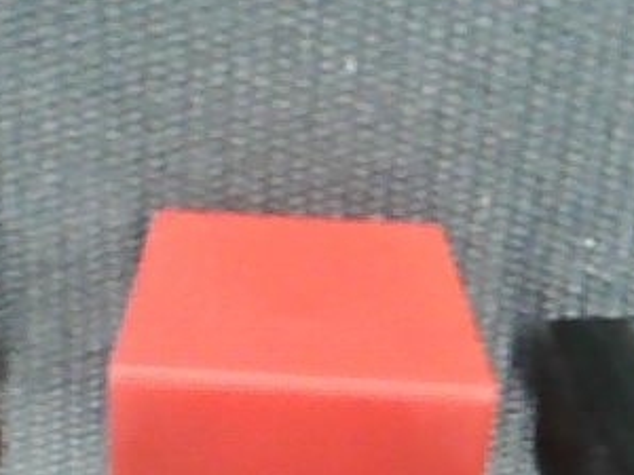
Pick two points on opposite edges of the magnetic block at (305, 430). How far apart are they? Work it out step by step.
Real size ≈ 3.1 cm
Edge pixels: (110, 429), (488, 432)
Apparent size = √((488 − 110)² + (432 − 429)²) = 378 px
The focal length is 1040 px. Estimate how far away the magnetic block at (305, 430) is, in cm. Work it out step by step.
Distance = focal length × real size / apparent size = 1040 × 3.1 / 378 = 8.5 cm
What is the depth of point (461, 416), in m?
0.09
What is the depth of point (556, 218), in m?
0.12
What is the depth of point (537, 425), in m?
0.11
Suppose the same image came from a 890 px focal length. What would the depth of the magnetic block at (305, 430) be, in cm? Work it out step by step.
Distance = focal length × real size / apparent size = 890 × 3.1 / 378 = 7.3 cm
